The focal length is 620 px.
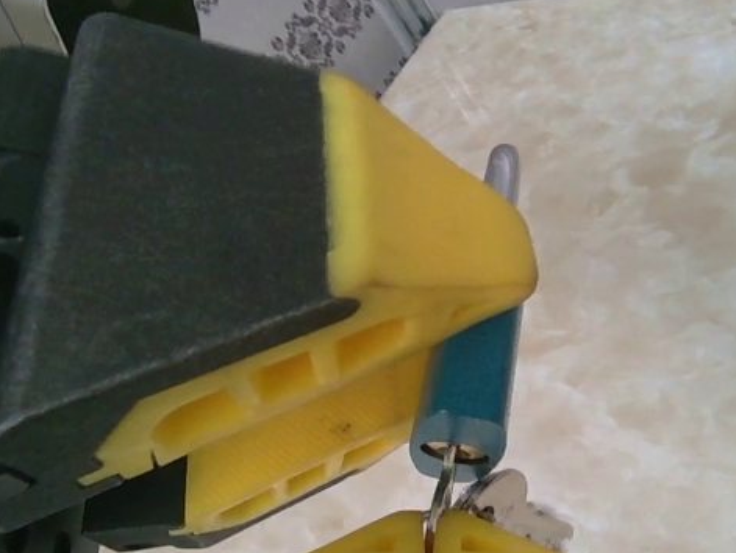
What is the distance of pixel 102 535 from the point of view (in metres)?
0.10

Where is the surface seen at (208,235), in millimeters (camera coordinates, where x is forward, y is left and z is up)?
(69, 17, 4)

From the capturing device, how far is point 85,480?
0.238ft

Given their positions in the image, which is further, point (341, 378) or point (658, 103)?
point (658, 103)

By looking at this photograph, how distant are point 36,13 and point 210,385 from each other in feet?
0.28

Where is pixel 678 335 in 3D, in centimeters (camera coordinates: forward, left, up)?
(32.5, -17.2, -3.2)

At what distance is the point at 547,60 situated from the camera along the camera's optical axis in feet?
1.79

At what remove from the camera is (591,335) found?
359 mm

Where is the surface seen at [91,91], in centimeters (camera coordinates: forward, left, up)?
(7.9, 3.4, 2.3)

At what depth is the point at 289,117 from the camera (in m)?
0.08

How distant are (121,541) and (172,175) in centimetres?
7.1

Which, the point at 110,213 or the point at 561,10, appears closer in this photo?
the point at 110,213

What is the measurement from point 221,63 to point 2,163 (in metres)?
0.03

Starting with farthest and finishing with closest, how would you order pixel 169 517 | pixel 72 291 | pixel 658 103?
pixel 658 103
pixel 169 517
pixel 72 291

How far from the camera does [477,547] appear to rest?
0.252 feet

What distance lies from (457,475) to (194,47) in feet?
0.25

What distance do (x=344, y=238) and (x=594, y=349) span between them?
31.7 cm

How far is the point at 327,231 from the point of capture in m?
0.07

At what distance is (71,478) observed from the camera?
0.232 feet

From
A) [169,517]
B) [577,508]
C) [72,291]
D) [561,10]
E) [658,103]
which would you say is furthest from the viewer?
[561,10]

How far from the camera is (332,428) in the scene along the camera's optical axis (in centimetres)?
11.1

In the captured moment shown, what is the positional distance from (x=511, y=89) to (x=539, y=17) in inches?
3.89
